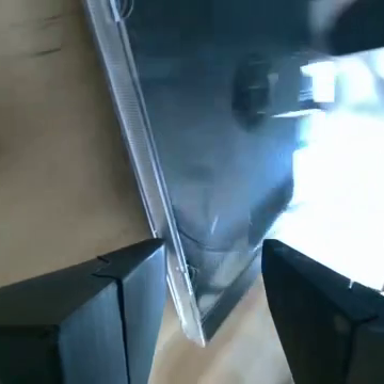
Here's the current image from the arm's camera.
Quick check: fingertips to the case seen at (185, 299), along the approach axis, how far?
about 0.012 meters
Could you tell me how far to the left or right the case seen at (185, 299) is from the fingers?
0.009 meters to the left
